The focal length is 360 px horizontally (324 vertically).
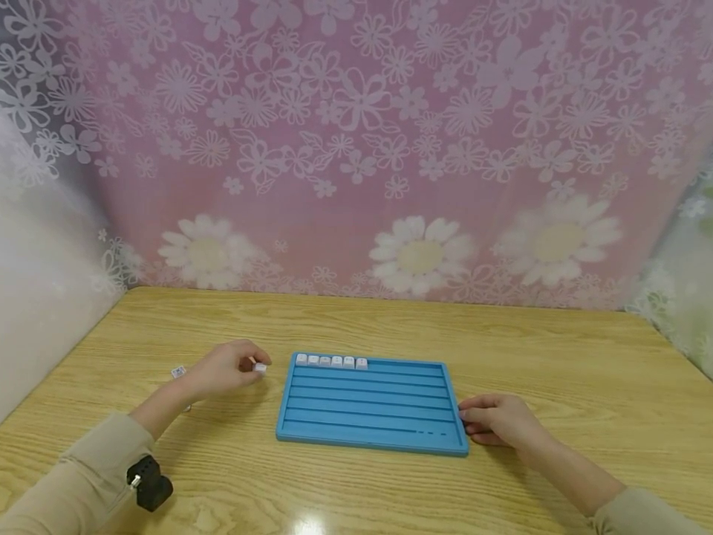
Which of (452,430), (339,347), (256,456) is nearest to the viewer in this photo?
(256,456)

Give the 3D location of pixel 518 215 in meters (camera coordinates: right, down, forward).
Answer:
(0.261, -0.093, 0.614)

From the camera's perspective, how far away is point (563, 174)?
1.868 feet

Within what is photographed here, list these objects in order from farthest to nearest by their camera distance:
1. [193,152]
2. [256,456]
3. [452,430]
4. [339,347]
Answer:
[339,347]
[193,152]
[452,430]
[256,456]

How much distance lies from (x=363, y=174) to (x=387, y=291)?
0.264m

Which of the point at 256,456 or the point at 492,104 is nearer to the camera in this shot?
the point at 256,456

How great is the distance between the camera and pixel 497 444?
46.0cm

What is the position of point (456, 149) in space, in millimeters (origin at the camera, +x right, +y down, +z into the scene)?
(143, -189, 535)

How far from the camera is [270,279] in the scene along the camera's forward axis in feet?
2.281

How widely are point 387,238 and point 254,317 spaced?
28.8 cm

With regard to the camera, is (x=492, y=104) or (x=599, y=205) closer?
(x=492, y=104)

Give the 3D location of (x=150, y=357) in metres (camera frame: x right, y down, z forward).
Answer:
(-0.335, 0.162, 0.546)

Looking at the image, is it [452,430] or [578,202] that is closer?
[452,430]

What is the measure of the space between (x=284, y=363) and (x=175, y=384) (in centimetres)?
18.8

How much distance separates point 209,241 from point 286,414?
366 mm

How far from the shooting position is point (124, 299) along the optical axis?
661mm

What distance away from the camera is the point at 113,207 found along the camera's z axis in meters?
0.589

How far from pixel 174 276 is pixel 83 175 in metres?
0.252

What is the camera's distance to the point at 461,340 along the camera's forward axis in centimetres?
62.8

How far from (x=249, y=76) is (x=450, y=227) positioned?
396 mm

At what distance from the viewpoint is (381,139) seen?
0.519 meters

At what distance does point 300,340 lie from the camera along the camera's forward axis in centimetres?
59.9

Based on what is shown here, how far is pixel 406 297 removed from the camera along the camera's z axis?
0.717 metres
